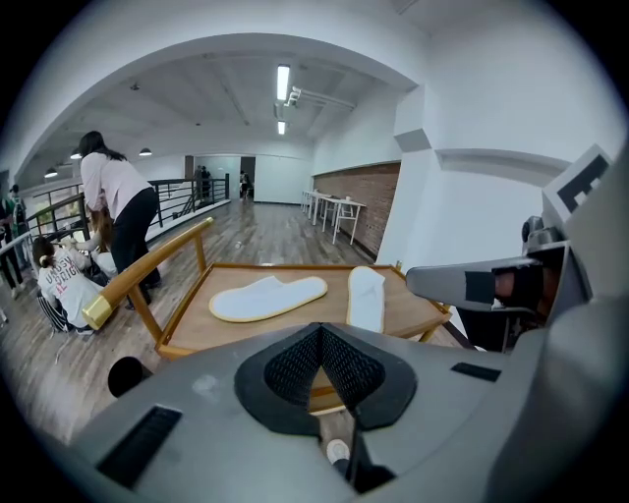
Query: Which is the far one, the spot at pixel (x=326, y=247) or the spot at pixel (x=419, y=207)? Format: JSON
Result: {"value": "spot at pixel (x=326, y=247)"}
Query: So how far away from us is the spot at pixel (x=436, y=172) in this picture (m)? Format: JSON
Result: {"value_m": 1.08}
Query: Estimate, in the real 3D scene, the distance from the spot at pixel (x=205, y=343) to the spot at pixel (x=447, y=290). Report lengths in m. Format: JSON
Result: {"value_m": 0.35}
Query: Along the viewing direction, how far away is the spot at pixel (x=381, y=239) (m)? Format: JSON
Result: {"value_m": 2.07}
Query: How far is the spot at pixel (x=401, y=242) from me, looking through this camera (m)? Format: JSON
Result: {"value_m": 1.45}
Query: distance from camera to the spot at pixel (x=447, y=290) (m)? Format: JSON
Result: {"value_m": 0.12}
